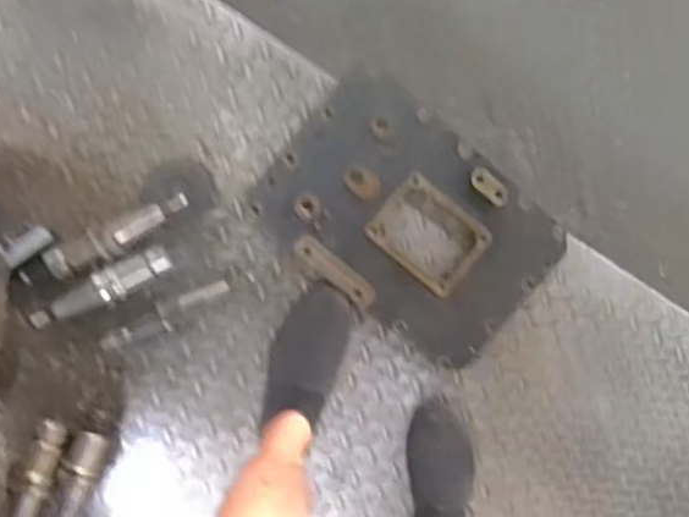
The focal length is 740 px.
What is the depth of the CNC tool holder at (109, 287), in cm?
98.7
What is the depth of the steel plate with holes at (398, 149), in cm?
101.5
